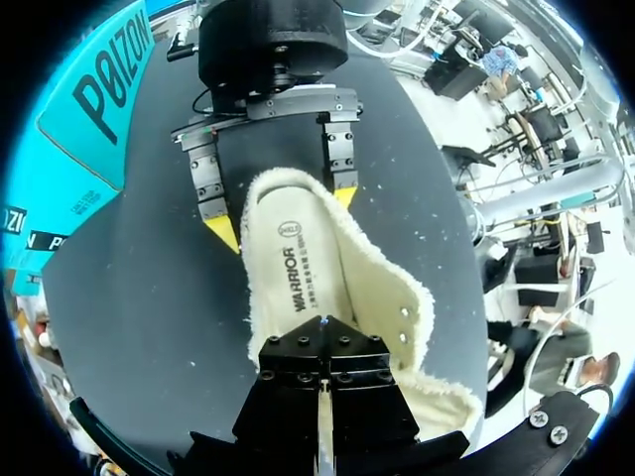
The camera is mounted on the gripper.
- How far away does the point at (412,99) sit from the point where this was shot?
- Its depth is about 132.4 cm.
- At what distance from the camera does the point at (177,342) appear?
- About 14.4 cm.
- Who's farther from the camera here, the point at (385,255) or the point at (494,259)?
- I think the point at (494,259).
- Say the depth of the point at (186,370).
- Approximately 14.1 cm.
